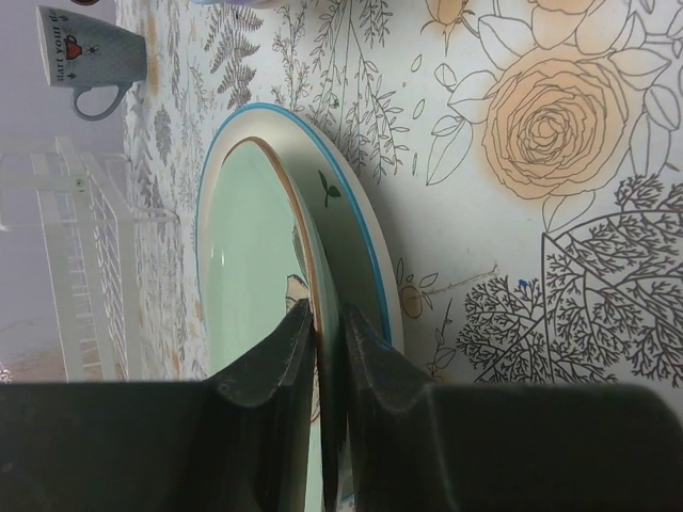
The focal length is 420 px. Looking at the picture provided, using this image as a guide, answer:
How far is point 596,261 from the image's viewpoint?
106mm

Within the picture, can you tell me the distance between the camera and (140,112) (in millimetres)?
480

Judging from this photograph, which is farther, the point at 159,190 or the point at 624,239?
the point at 159,190

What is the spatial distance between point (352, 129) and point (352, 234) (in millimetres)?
46

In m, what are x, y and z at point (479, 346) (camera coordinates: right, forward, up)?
(0.049, 0.139, -0.029)

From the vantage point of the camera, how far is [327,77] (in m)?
0.187

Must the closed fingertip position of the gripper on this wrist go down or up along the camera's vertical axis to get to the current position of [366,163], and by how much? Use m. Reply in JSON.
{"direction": "up", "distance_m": 0.058}

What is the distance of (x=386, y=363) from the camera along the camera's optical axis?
0.294 ft

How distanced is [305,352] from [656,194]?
89 millimetres

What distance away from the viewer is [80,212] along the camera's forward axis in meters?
0.423

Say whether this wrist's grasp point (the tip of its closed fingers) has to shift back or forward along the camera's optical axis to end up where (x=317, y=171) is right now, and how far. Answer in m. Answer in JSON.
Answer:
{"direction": "forward", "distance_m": 0.035}

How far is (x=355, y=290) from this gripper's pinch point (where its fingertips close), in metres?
0.023

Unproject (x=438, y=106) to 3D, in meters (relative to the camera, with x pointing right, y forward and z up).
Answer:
(0.035, 0.140, 0.052)

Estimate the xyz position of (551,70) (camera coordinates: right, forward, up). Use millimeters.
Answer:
(57, 109, 50)

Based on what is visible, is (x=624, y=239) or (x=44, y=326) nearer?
(x=624, y=239)

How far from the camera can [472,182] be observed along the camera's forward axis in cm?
13.3

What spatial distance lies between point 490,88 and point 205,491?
0.126 meters

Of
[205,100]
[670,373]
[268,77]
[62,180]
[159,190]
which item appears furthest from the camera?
[159,190]

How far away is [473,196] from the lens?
0.438ft

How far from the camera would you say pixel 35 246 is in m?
0.606

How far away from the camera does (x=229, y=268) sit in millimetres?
262

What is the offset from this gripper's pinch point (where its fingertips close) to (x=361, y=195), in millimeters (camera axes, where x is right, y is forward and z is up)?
(12, 11, 43)

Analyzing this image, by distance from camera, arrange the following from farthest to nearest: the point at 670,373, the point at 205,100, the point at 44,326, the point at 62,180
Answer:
the point at 44,326
the point at 62,180
the point at 205,100
the point at 670,373

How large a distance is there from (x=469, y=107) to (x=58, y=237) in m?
0.350

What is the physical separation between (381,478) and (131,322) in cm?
41.2

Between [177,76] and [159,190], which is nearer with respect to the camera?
[177,76]

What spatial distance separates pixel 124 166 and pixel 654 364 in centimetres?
64.0
